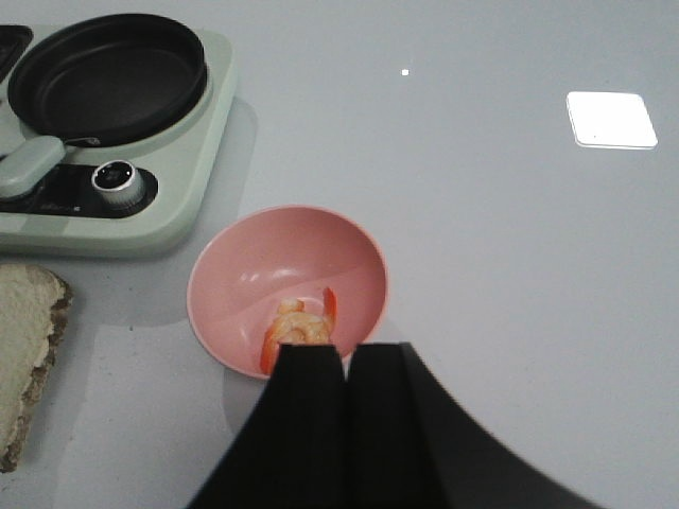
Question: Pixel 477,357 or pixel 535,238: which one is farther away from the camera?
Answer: I think pixel 535,238.

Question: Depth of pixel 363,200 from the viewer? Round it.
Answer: Close to 47 centimetres.

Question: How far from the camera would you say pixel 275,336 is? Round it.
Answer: 37 centimetres or so.

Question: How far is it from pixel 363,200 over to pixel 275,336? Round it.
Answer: 16 centimetres

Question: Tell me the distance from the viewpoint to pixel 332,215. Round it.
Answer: Approximately 38 centimetres.

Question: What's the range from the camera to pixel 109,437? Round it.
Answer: Maybe 35 centimetres.

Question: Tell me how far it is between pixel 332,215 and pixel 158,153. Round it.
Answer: roughly 15 centimetres

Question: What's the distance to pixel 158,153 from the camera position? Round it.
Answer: Approximately 42 centimetres.

